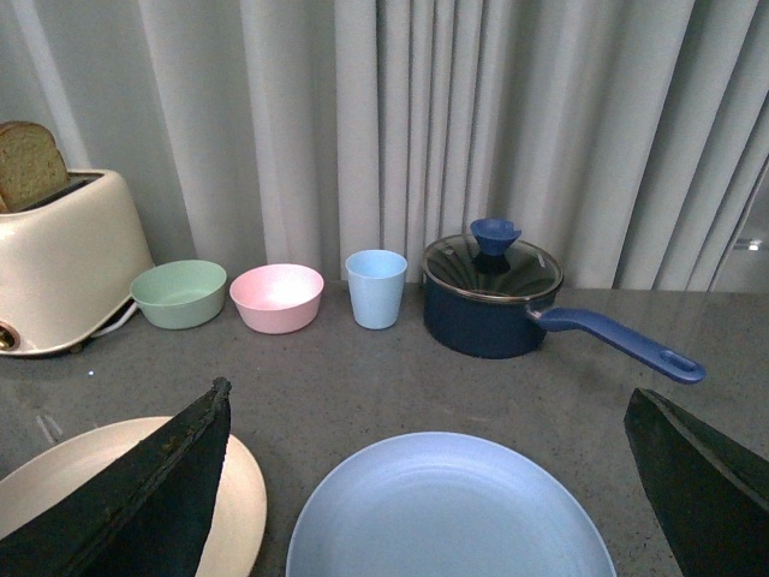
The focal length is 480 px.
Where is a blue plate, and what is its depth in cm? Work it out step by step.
Pixel: (452, 511)
Edge pixels: (305, 504), (579, 504)
Span in pixels = 579 - 305 = 274 px
True span: about 20.8 cm
Distance = focal length * true span / span in pixels = 480 * 20.8 / 274 = 36.4 cm
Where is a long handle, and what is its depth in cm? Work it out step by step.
Pixel: (625, 341)
Edge pixels: (542, 310), (706, 374)
Span in pixels = sqrt((706 - 542)^2 + (374 - 310)^2) = 176 px
True span: about 16.6 cm
Distance = focal length * true span / span in pixels = 480 * 16.6 / 176 = 45.3 cm
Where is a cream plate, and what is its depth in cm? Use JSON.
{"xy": [240, 504], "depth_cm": 36.2}
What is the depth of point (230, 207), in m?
0.696
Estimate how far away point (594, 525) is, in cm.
34.8
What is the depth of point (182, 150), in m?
0.619
